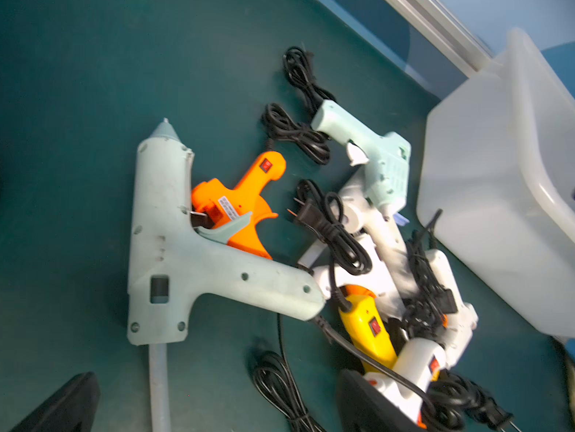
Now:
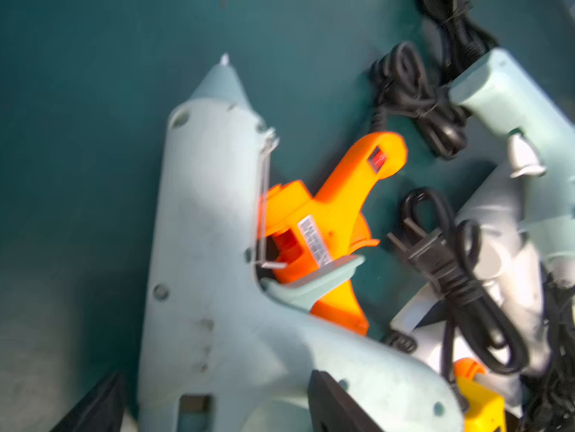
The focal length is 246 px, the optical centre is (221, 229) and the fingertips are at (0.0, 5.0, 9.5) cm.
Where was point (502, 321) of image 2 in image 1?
[354, 245]
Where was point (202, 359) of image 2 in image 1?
[160, 254]
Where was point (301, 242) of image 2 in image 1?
[221, 210]
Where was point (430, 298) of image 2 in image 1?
[320, 245]
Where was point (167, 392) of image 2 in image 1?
[143, 273]
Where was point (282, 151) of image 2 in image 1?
[210, 167]
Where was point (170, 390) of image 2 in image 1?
[144, 272]
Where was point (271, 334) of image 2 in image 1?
[198, 248]
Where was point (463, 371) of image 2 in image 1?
[353, 293]
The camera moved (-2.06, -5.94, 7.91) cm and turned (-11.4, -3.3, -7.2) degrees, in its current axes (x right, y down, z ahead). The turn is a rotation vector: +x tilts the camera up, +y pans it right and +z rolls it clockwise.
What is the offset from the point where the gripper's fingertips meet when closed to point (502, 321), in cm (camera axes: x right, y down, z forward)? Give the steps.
In image 1: (354, 245)
Lens distortion: small
Corrected for the turn = (354, 245) rotated by (11.4, 3.3, 7.2) degrees = (373, 214)
Parallax in x = 373 - 502 = -129 px
Pixels from centre = 373 - 221 = 152 px
Depth = (focal length * move right - pixels from centre * move ahead) / parallax = (246 * (-2.06) - 152 * 7.91) / (-129) = (-506.76 - 1202.32) / (-129) = -1709.08 / (-129) = 13.2 cm
Right of the camera: about 15.2 cm
Down from the camera: about 4.6 cm
From the fingertips = (right, down, depth) - fingertips = (15.2, 4.6, 13.2) - (0.0, 5.0, 9.5) = (15.2, -0.4, 3.7) cm
If I closed now, would that point be between the fingertips? no
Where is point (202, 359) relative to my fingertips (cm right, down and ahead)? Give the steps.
In image 1: (160, 254)
Lens distortion: small
Corrected for the turn = (160, 254) rotated by (11.4, 3.3, 7.2) degrees = (175, 198)
Parallax in y = 198 - 359 = -161 px
Pixels from centre = 198 - 229 = -31 px
Depth = (focal length * move down - pixels from centre * move ahead) / parallax = (246 * (-5.94) - (-31) * 7.91) / (-161) = (-1461.24 - (-245.21)) / (-161) = -1216.03 / (-161) = 7.6 cm
Right of the camera: about -0.6 cm
Down from the camera: about 3.7 cm
From the fingertips = (right, down, depth) - fingertips = (-0.6, 3.7, 7.6) - (0.0, 5.0, 9.5) = (-0.6, -1.3, -1.9) cm
If I closed now, would that point be between the fingertips? no
